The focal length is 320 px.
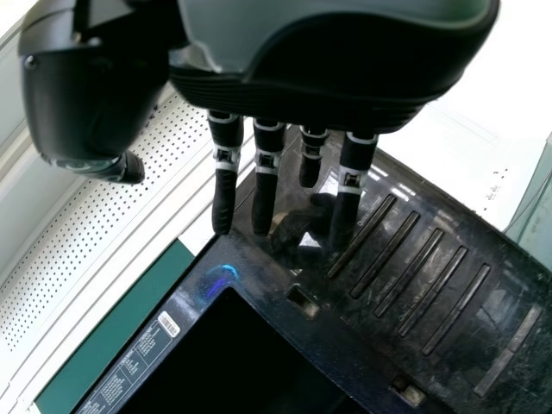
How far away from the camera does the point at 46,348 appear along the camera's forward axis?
598mm

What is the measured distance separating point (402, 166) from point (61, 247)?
2.960ft

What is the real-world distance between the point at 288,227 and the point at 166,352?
0.14m

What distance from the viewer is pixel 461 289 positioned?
16.4 centimetres

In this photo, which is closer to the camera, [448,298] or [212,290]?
[448,298]

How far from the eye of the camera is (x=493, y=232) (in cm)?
17.0

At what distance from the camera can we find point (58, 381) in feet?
1.79

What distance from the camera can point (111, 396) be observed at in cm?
20.1

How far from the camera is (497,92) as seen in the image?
70.3 centimetres

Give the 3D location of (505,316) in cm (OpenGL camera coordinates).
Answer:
(12.9, -7.8, -15.0)

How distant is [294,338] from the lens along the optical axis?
20.8 cm

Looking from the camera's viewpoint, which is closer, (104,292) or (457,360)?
(457,360)

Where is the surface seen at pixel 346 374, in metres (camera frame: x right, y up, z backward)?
(0.039, -0.128, -0.189)

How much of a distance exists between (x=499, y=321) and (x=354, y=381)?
0.338 feet

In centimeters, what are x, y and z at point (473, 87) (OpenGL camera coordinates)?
(50.2, 26.9, -74.3)

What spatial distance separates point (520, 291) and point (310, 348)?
0.14 m

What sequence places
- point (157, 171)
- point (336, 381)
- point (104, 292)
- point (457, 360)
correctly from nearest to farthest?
1. point (457, 360)
2. point (336, 381)
3. point (104, 292)
4. point (157, 171)

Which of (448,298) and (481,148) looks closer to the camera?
(448,298)

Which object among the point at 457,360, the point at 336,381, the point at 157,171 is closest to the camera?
the point at 457,360

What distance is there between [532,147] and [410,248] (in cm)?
69.8

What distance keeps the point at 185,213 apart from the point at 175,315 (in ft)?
1.79

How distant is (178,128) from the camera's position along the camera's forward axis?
868mm

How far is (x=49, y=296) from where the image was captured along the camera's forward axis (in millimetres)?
666
